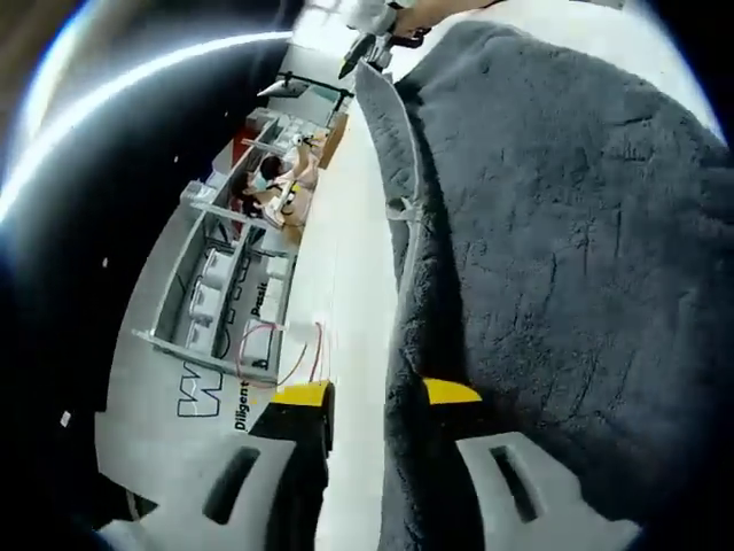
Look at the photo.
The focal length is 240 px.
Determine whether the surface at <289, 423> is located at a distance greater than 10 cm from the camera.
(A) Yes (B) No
(B)

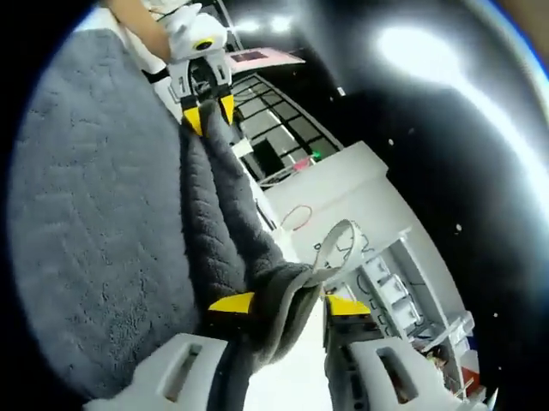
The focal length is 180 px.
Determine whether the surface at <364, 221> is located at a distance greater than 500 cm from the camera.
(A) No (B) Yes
(A)

